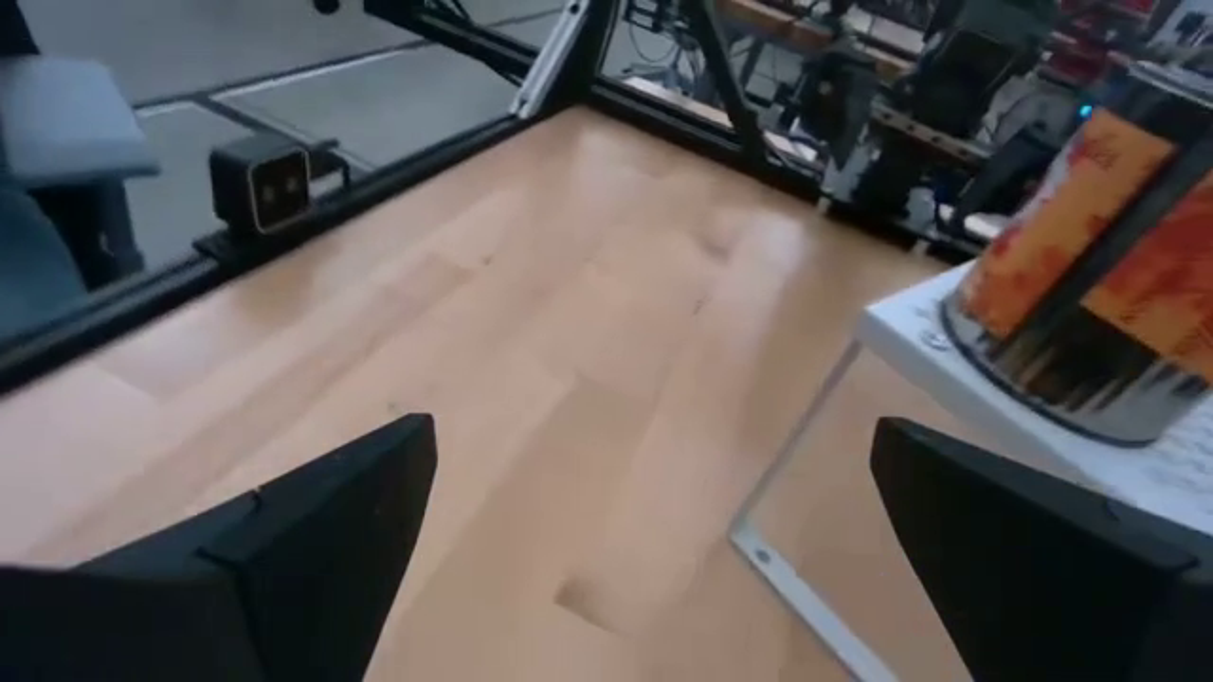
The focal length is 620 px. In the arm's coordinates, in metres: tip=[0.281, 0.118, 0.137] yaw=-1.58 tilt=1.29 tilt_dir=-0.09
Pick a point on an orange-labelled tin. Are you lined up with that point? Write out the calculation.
Orange-labelled tin: at (1111, 247)
Going straight down, the gripper lands: below the picture
Error right in the picture ≈ 0.119 m
Error up in the picture ≈ 0.067 m
Picture right, in the arm's axes = (cos(yaw), sin(yaw)) = (cos(-1.58), sin(-1.58)) = (-0.009, -1.000)
Picture up, in the arm's axes = (-sin(yaw), cos(yaw)) = (1.000, -0.009)
Move = error right × picture right + error up × picture up = 0.119 × (-0.009, -1.000) + 0.067 × (1.000, -0.009) = (0.066, -0.120) m
Goal = tip + move = (0.281, 0.118) + (0.066, -0.120) = (0.347, -0.002) m
Distance to move = √(0.066² + (-0.120)²) = 0.137 m
Lined up (within 0.02 m)? 0.137 ≥ 0.02, so no
